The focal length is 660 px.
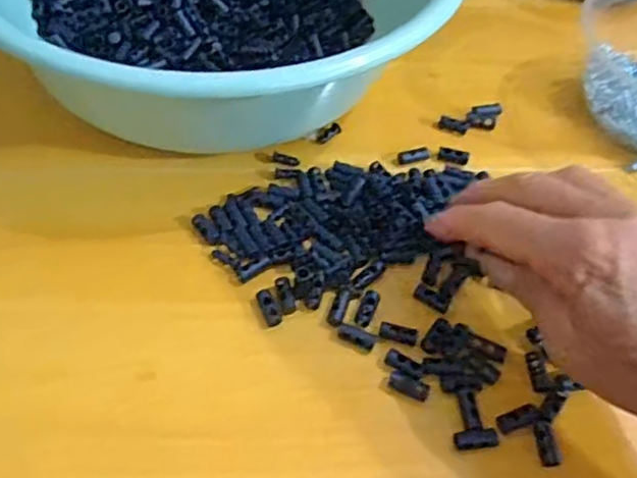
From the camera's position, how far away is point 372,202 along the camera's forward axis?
367 millimetres

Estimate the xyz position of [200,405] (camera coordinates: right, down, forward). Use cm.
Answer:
(-5.4, 7.3, 29.7)

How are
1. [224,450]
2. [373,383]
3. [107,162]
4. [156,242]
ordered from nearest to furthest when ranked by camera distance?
1. [224,450]
2. [373,383]
3. [156,242]
4. [107,162]

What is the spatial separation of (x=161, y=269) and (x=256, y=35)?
185 millimetres

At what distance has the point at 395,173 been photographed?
0.393m

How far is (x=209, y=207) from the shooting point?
1.201 ft

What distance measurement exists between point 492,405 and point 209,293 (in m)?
0.143

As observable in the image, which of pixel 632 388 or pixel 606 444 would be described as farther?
pixel 606 444

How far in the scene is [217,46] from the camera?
42.2 cm

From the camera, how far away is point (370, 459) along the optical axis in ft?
0.961

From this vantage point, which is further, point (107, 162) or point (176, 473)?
point (107, 162)

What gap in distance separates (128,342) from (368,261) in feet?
0.418

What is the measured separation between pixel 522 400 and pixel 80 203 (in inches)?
9.67

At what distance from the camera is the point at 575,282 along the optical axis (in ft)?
0.856

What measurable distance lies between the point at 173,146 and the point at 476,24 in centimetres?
24.9

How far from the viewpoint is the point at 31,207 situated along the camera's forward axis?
350mm

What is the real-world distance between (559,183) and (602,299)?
0.194 ft

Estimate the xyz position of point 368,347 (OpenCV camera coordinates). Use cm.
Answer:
(2.2, 5.1, 32.7)

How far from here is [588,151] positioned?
425mm

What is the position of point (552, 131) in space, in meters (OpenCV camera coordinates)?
(0.148, -0.070, 0.437)

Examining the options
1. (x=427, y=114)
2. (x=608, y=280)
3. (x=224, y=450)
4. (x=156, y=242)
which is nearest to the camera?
(x=608, y=280)

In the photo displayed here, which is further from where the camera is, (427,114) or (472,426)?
(427,114)

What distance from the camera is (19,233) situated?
0.336 meters
